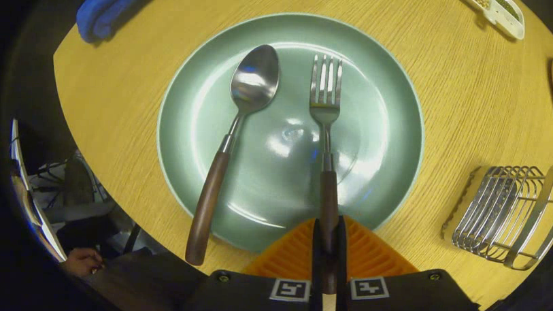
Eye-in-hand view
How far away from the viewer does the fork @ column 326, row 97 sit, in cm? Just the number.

17

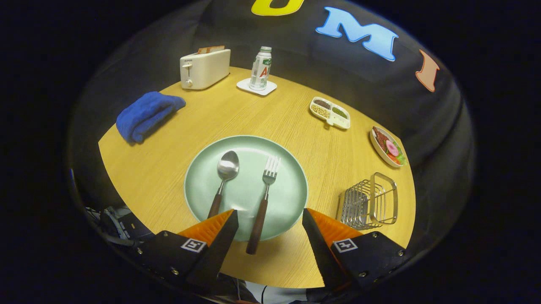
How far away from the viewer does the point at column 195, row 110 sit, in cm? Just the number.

32

